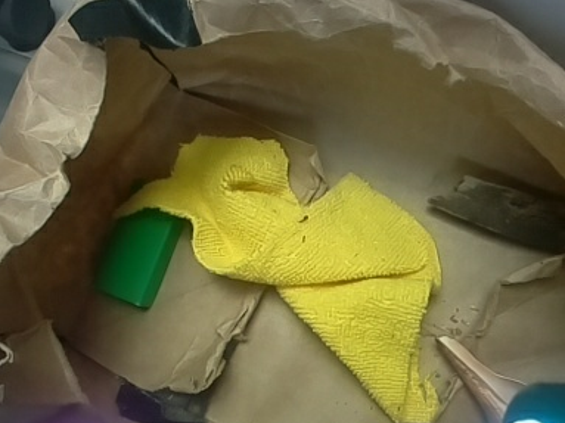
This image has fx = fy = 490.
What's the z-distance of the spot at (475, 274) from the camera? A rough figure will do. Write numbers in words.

twenty-four centimetres

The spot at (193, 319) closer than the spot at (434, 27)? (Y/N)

N

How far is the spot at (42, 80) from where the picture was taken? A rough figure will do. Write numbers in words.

sixteen centimetres

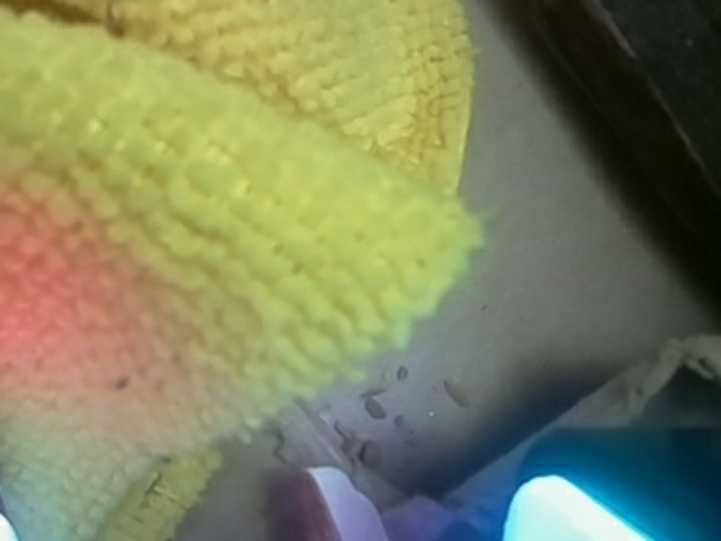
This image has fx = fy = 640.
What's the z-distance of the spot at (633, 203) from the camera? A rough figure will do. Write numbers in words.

nine centimetres

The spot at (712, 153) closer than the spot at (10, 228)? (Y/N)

N

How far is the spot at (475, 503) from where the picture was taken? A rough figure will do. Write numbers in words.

eight centimetres

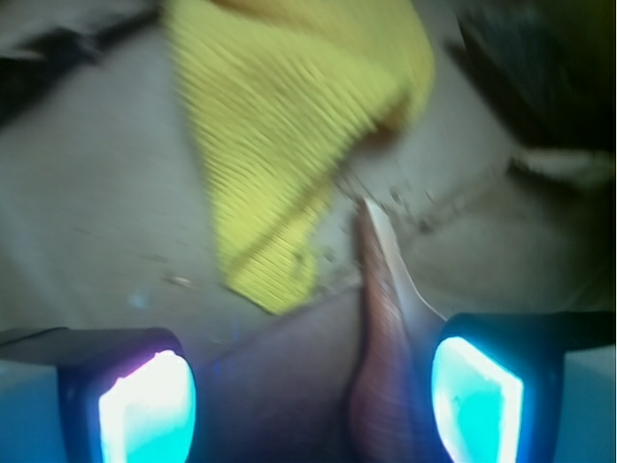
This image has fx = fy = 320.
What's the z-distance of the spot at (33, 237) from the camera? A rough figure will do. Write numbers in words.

nine centimetres

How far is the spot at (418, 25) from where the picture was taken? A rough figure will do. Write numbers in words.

nine centimetres

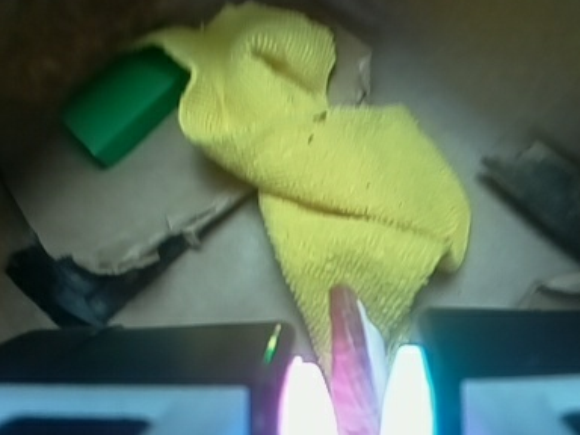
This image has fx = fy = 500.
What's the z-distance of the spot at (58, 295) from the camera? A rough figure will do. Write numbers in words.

nineteen centimetres

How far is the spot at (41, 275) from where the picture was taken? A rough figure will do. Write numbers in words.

nineteen centimetres

